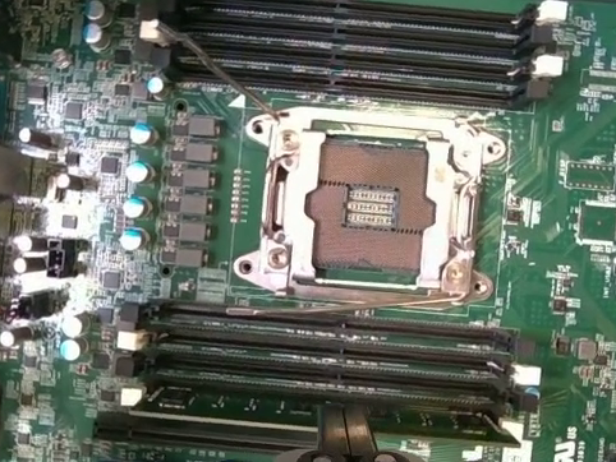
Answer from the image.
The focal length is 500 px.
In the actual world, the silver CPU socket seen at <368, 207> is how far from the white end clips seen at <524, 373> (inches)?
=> about 3.4 inches
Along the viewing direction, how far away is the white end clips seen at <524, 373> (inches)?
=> about 7.4 inches
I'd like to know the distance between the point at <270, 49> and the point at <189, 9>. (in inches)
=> about 1.4 inches
